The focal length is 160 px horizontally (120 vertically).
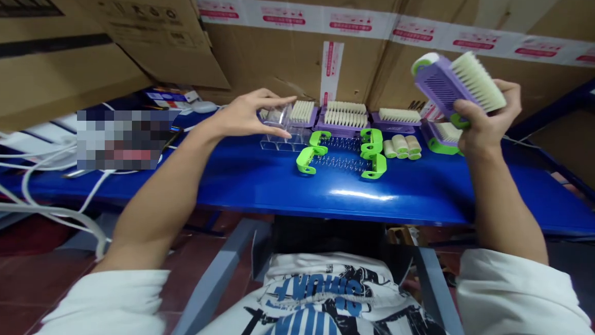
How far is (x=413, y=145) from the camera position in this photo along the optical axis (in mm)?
327

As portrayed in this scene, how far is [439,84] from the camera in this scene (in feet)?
0.661

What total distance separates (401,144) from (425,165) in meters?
0.095

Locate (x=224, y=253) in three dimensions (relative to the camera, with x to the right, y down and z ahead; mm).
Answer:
(-170, 275, 413)

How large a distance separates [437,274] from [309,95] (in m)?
0.705

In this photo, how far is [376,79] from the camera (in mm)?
385

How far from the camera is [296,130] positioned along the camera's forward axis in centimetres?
40.6

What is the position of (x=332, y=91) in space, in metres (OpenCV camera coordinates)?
(0.101, -0.283, 0.446)

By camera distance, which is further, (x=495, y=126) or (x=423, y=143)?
(x=423, y=143)

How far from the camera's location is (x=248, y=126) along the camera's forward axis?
0.910 ft

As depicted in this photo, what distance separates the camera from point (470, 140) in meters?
0.214

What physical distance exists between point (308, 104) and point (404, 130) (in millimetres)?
293

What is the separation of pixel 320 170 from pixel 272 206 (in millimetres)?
133

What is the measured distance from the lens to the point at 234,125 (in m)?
0.269

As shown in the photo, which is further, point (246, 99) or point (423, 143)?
point (423, 143)

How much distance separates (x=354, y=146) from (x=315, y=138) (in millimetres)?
99

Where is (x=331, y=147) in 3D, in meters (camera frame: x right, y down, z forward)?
(0.085, -0.066, 0.386)

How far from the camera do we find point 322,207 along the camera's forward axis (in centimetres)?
29.0

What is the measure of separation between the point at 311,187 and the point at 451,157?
37.8cm

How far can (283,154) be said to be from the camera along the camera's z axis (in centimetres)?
38.8
